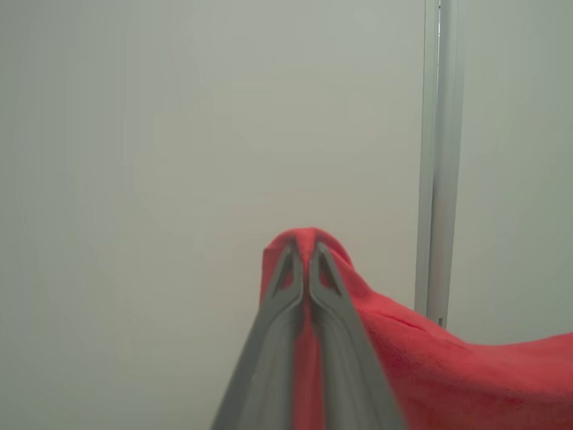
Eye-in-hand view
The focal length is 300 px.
Prompt: The surface at 129,371 vs the surface at 42,11, which is nearer the lens?
Response: surface at 42,11

Prompt: Give an estimate of the distance between the surface at 144,68 and the metal post at 437,160. I need it in inches.
Response: 17.5

Prompt: Tell me the distance between the camera and the pale wall at 133,148. I need it in inches.
Response: 14.6

Prompt: What depth does the camera see the surface at 502,327 at? I need it in inches.
Response: 21.2

Prompt: I need to know which of the surface at 147,371 and the metal post at 437,160 is farther from the camera.
Response: metal post at 437,160

Prompt: How far does the camera sit from the surface at 477,270? I need it in inches.
Response: 20.5

Prompt: How far do you reckon the pale wall at 133,148 is from the surface at 5,292? I need it in inches.
Response: 8.7

